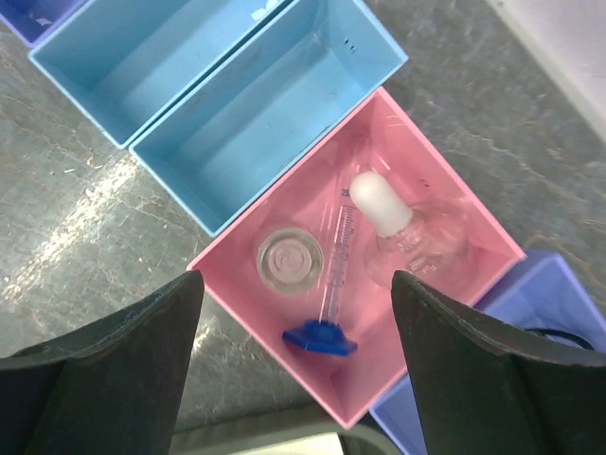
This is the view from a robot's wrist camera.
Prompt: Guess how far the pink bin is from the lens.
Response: Somewhere near 28.0 cm.

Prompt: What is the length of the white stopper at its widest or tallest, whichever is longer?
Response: 4.7 cm, roughly.

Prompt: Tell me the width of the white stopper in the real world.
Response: I'd estimate 2.5 cm.

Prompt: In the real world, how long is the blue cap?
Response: around 5.4 cm

